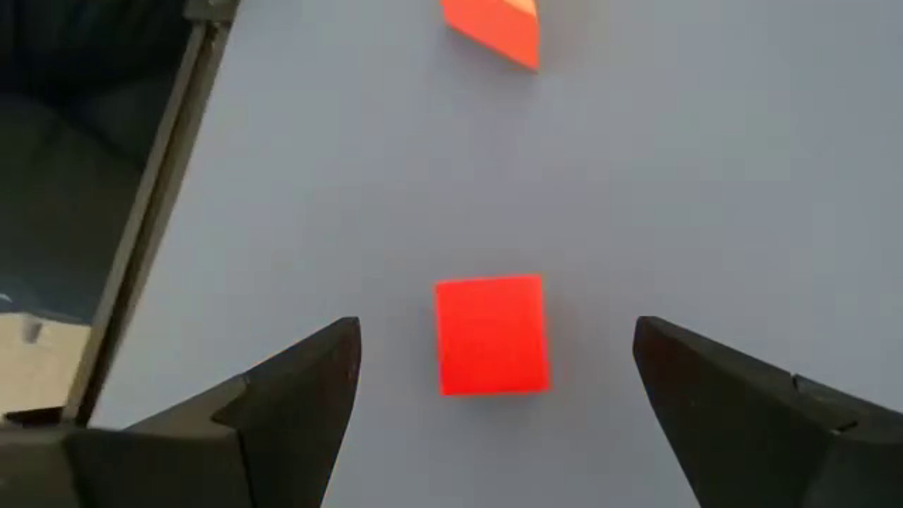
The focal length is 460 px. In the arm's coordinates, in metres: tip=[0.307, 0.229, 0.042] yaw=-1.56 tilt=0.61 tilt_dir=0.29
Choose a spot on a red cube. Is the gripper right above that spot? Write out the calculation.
Red cube: at (490, 333)
Spot straight below the gripper: (504, 336)
Offset right in the picture ~ -0.003 m
Offset up in the picture ~ 0.000 m
Picture right, in the arm's axes = (cos(yaw), sin(yaw)) = (cos(-1.56), sin(-1.56)) = (0.011, -1.000)
Picture up, in the arm's axes = (-sin(yaw), cos(yaw)) = (1.000, 0.011)
Move = offset right * picture right + offset up * picture up = -0.003 * (0.011, -1.000) + 0.000 * (1.000, 0.011) = (0.000, 0.003) m
Target = tip + move = (0.307, 0.229) + (0.000, 0.003) = (0.307, 0.232) m
Length of the move = sqrt(0.000**2 + 0.003**2) = 0.003 m
Lined up (within 0.02 m)? 0.003 < 0.02, so yes
